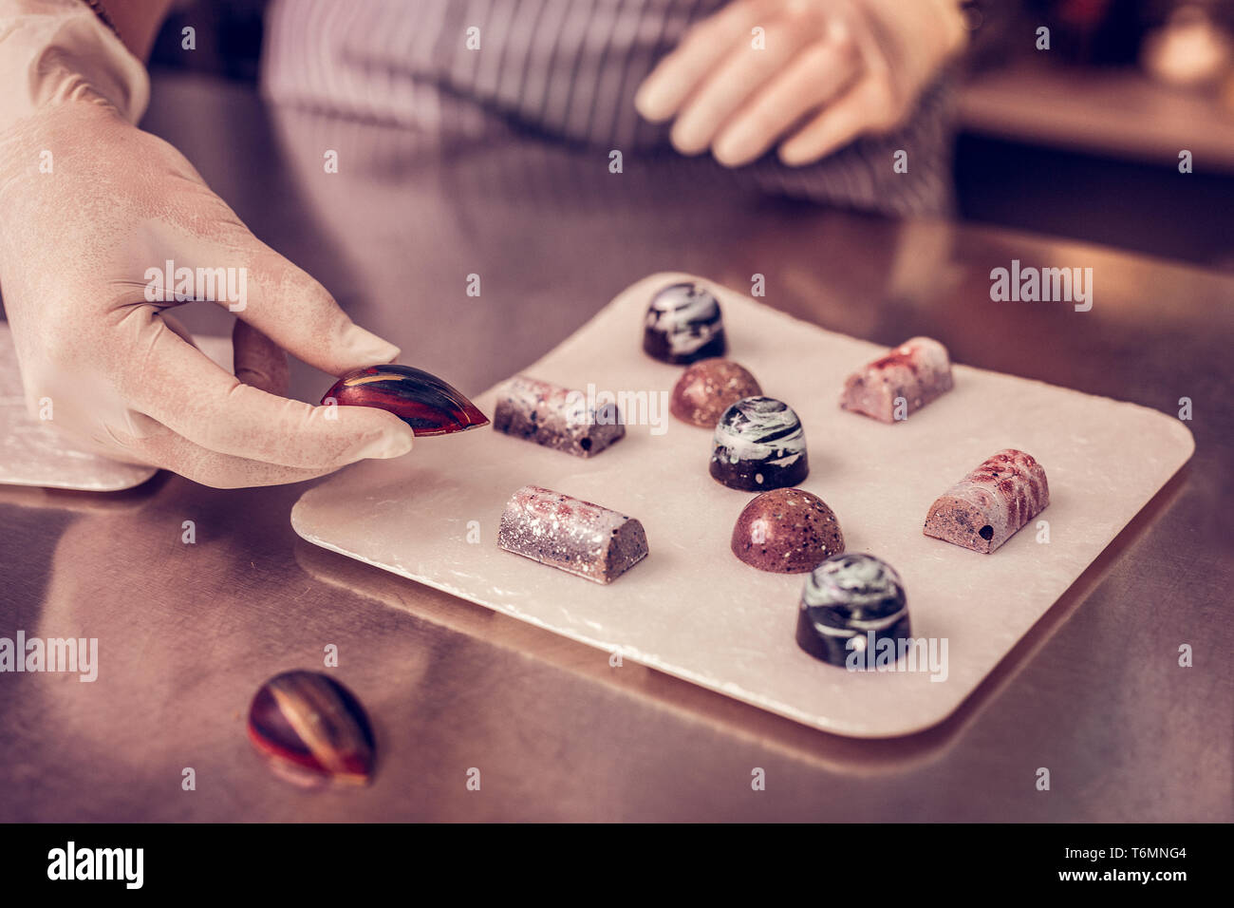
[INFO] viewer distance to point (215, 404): 0.469 m
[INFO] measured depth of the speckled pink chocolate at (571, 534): 0.464 m
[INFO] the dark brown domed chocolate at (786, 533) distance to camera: 0.463 m
